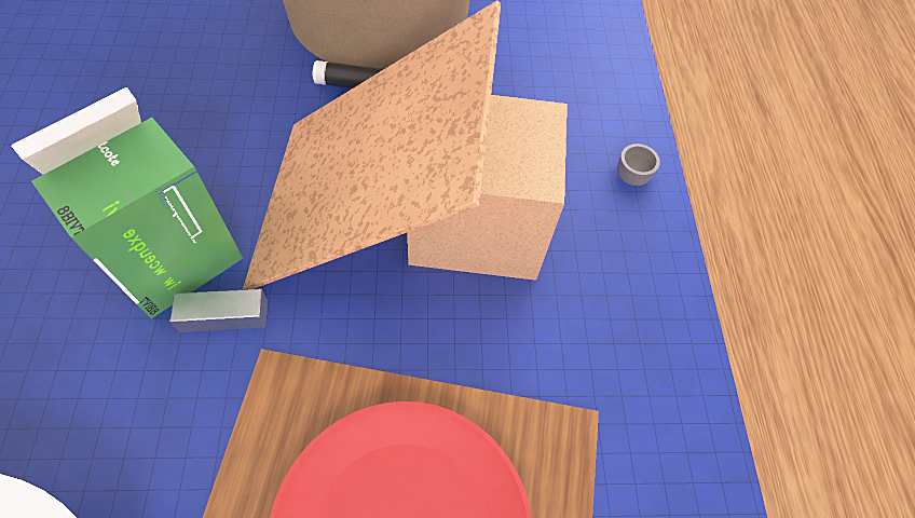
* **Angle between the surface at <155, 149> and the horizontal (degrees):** 0
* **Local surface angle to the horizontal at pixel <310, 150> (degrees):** 43
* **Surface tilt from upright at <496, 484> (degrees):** 61
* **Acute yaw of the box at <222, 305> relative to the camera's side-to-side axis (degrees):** 5
